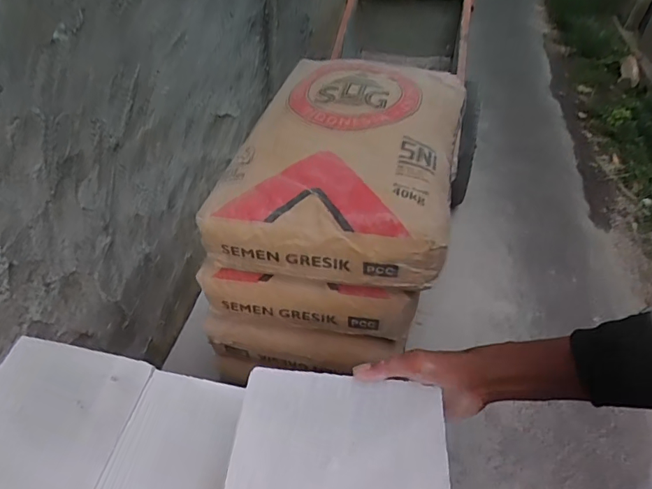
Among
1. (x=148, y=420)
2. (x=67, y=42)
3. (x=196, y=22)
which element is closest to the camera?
(x=148, y=420)

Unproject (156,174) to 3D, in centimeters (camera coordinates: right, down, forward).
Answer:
(-34.6, -14.2, 98.3)

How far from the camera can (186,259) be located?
1219 millimetres

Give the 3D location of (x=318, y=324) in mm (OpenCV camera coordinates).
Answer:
(-13, 132, 792)

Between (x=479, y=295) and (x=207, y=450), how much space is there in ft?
4.91

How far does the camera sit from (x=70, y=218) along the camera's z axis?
0.75m

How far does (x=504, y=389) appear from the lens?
19.40 inches

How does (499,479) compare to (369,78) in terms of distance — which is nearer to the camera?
(369,78)

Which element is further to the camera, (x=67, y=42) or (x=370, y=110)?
(x=370, y=110)

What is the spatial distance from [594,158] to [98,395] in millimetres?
2564

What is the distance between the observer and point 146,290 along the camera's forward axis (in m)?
1.06

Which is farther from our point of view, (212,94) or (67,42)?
(212,94)

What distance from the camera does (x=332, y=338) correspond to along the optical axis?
2.649ft

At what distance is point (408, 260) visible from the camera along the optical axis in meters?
0.66

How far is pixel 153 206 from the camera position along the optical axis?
989mm

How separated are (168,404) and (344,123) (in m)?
0.50

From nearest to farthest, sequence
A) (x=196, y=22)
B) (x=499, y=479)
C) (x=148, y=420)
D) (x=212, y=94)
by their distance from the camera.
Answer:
1. (x=148, y=420)
2. (x=196, y=22)
3. (x=212, y=94)
4. (x=499, y=479)

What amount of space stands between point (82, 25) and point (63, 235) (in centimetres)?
30.8

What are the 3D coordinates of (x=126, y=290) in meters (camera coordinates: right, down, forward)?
(-0.399, 0.093, 0.962)

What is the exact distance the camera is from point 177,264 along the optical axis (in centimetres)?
119.2

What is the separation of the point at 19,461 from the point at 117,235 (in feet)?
1.39

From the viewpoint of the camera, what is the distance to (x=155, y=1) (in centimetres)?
85.6

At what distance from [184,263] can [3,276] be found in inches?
22.68
